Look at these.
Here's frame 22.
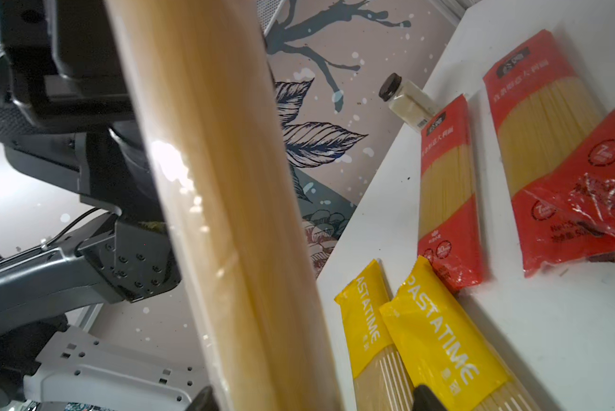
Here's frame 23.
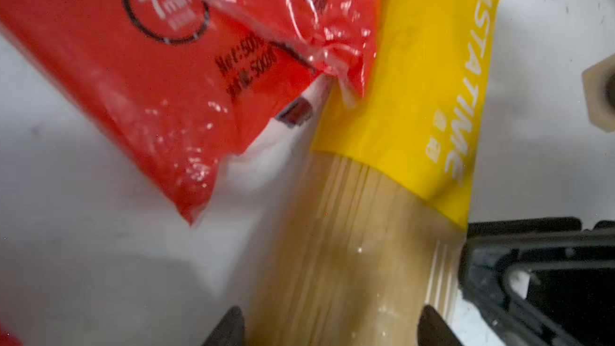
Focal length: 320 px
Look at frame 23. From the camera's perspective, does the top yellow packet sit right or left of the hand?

Right.

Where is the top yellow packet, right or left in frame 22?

Right.

